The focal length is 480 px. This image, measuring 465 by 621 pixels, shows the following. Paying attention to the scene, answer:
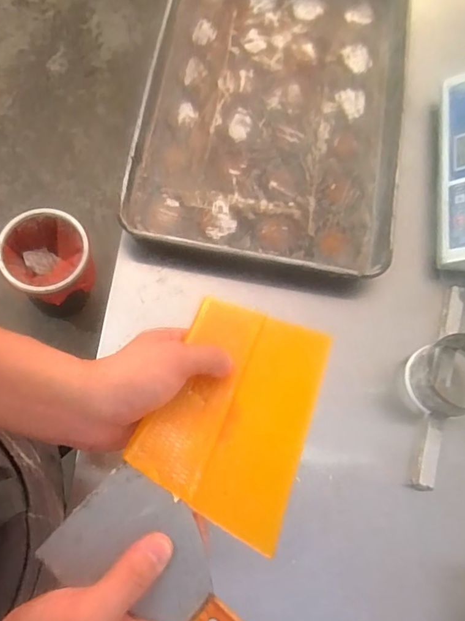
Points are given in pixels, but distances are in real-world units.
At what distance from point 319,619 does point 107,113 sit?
1.748 meters

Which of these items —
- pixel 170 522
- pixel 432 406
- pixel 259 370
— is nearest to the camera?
pixel 170 522

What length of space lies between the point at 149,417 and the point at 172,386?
0.094 feet

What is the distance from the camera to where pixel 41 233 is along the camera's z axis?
136.0 centimetres

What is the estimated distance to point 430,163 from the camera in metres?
0.883

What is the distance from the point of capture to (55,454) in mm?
676

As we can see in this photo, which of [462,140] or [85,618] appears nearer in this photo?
[85,618]

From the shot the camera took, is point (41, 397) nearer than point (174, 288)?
Yes

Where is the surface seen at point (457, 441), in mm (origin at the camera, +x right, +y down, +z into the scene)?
(342, 216, 815)

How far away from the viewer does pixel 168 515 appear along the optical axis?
0.960 ft

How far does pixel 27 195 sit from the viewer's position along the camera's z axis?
1.652 m

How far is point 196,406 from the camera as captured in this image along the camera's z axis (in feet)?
1.119

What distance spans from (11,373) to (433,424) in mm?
582

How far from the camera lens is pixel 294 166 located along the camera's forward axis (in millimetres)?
841

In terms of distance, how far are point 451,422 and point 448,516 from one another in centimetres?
14.4

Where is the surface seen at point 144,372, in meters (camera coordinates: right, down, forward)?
(-0.062, 0.043, 0.310)

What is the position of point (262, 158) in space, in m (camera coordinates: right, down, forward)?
(0.035, -0.241, 0.837)

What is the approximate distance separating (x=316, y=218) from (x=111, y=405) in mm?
581

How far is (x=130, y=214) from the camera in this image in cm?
75.6

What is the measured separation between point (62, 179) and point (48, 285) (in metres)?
0.598

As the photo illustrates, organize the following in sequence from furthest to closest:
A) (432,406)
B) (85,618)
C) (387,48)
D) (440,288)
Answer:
1. (387,48)
2. (440,288)
3. (432,406)
4. (85,618)

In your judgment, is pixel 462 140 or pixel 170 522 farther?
pixel 462 140

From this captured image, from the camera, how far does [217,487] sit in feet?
1.006
